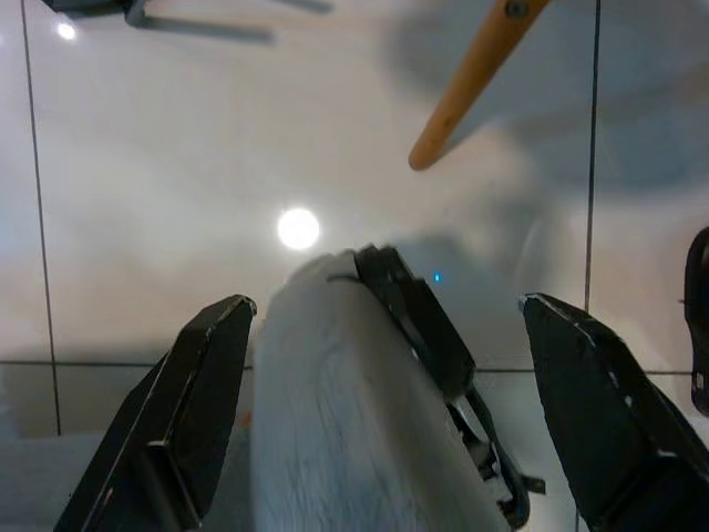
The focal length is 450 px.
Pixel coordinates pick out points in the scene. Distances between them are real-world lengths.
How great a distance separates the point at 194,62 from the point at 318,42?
0.481ft

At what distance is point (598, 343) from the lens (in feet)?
0.270

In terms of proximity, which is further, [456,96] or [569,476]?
[456,96]

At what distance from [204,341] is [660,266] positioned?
51.5 centimetres

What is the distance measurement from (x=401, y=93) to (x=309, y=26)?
129 mm

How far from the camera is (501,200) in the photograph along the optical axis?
0.481 metres

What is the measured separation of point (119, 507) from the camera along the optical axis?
63 mm

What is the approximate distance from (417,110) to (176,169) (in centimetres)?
28.1

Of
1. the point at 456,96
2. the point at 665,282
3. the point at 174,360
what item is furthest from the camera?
the point at 665,282

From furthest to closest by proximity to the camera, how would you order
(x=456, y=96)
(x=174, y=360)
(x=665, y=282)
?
(x=665, y=282), (x=456, y=96), (x=174, y=360)

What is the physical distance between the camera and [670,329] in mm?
470

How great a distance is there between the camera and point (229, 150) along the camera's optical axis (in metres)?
0.512

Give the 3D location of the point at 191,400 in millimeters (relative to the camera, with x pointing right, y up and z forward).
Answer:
(-27, -22, 74)

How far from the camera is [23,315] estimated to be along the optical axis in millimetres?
549

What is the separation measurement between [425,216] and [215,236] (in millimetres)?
238

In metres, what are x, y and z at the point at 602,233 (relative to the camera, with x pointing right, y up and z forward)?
(0.259, 0.033, 0.475)

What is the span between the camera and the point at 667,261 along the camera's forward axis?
465mm

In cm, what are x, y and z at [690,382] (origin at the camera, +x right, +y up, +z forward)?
(36.9, -13.1, 49.6)

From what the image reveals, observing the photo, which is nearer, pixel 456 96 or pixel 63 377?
pixel 456 96

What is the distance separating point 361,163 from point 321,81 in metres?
0.101

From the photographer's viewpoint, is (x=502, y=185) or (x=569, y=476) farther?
(x=502, y=185)

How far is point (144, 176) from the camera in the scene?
0.524m

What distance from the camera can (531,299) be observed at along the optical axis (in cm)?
11.0
